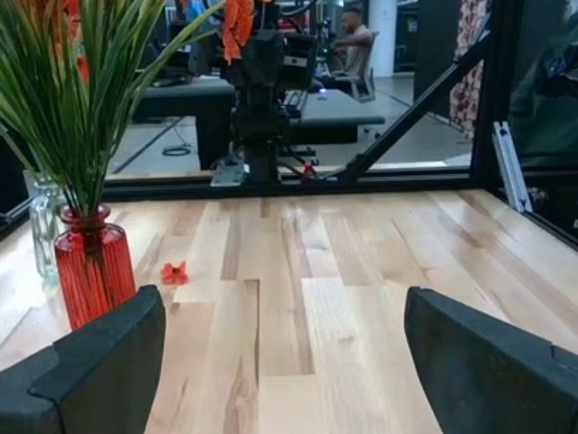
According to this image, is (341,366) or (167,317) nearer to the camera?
(341,366)

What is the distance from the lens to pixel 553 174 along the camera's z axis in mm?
774

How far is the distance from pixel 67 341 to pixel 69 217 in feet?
0.868

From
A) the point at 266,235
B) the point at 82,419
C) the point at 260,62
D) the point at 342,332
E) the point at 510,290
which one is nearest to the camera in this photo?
the point at 82,419

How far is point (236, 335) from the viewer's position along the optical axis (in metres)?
0.398

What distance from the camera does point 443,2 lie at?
5.375m

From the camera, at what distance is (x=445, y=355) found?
0.090 m

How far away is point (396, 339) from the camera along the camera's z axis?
39.4 centimetres

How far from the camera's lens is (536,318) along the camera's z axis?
424 millimetres

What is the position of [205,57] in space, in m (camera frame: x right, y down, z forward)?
(-0.100, -0.190, 0.540)

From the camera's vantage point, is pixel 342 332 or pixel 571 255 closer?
pixel 342 332

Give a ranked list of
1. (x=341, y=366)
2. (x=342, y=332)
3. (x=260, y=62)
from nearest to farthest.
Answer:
1. (x=341, y=366)
2. (x=342, y=332)
3. (x=260, y=62)

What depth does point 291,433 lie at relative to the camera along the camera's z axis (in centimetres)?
29.8

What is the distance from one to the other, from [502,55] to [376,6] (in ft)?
16.554

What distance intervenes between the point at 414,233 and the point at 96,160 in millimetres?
429

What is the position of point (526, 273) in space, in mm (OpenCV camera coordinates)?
(249, 60, 505)

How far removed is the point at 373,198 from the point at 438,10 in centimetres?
547.7

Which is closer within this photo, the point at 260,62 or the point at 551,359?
the point at 551,359

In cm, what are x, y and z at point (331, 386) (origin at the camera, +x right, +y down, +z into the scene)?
(3.1, 12.6, 34.0)

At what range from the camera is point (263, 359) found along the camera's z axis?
1.205ft

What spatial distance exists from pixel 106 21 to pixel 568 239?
0.562 metres

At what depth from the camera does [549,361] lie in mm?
72

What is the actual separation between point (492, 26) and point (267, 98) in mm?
337
